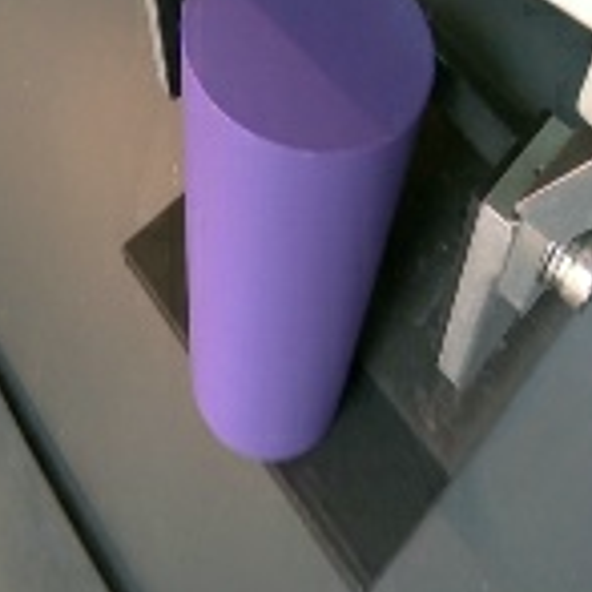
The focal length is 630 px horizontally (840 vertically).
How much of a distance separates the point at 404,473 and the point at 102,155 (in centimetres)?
16.6

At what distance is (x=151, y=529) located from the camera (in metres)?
0.28

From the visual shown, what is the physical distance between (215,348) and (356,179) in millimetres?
61

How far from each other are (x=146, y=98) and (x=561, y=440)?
182 mm

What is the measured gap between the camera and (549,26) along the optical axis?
0.18 meters

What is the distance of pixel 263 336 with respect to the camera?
14.6cm

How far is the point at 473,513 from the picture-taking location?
0.659 ft

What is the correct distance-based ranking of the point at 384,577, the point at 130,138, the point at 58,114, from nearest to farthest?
the point at 384,577
the point at 130,138
the point at 58,114

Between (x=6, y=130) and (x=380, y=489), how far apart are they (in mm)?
228

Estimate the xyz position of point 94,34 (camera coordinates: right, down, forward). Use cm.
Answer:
(-8.7, -8.4, 26.9)

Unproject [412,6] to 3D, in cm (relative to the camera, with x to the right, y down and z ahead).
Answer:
(2.4, -4.5, 13.0)

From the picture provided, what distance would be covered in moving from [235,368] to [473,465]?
0.09 m

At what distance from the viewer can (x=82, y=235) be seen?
0.930 feet

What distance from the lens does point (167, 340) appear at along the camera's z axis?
0.859 ft

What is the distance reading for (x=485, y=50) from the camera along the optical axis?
0.618ft

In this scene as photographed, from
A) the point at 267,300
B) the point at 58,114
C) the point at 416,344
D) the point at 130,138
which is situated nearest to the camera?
the point at 267,300

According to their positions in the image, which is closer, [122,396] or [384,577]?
[384,577]

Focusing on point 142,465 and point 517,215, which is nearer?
point 517,215

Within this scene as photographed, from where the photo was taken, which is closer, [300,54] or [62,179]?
[300,54]

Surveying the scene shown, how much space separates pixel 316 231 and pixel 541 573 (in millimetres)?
123

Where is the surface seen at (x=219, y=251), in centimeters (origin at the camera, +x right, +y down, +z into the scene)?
(-1.6, -0.7, 13.4)

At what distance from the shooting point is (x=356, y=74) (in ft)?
0.39

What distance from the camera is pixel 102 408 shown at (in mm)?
287
